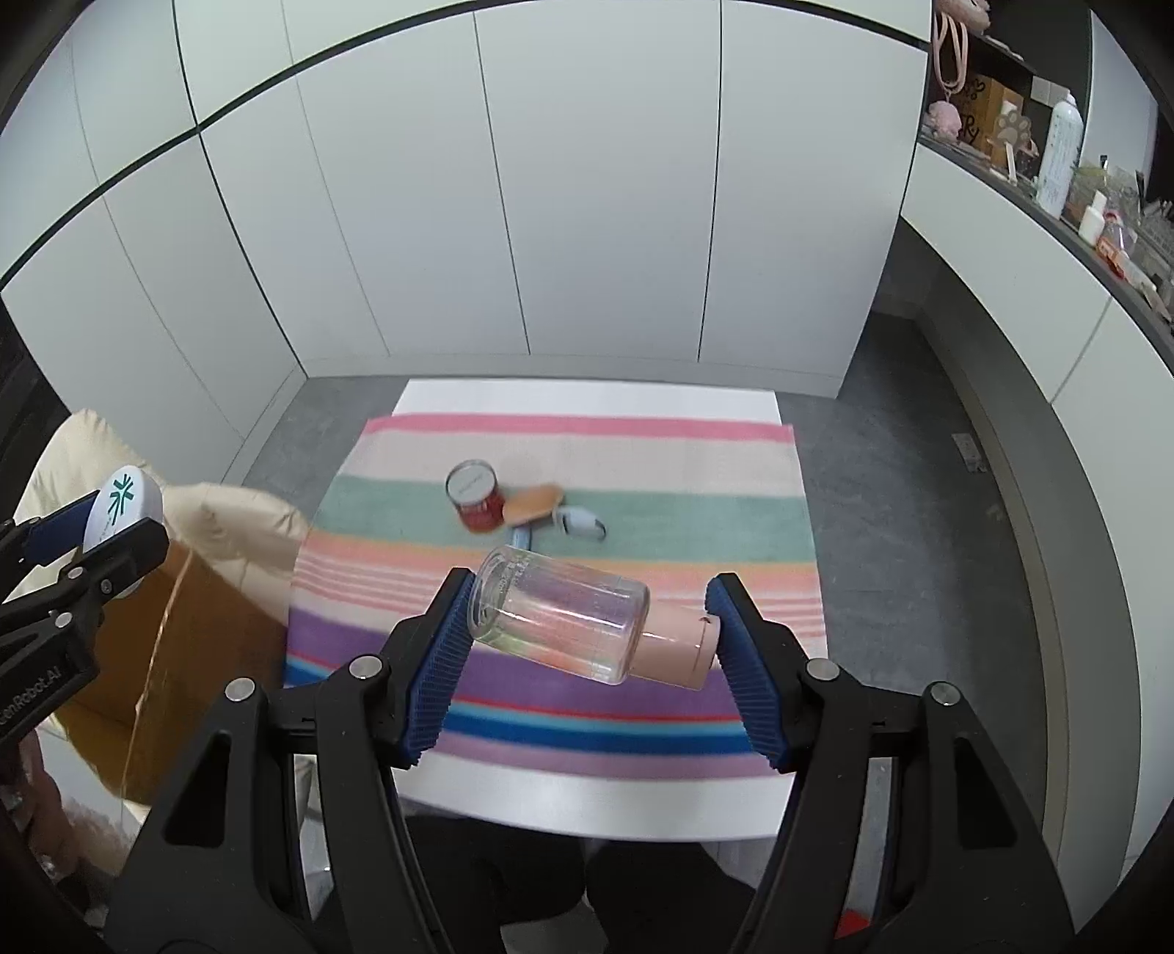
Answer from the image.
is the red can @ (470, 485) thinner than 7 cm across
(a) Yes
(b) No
a
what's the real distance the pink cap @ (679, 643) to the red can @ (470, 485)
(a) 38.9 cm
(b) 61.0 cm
a
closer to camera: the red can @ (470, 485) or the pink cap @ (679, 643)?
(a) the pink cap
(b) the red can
a
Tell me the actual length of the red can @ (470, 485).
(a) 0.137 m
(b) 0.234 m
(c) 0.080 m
c
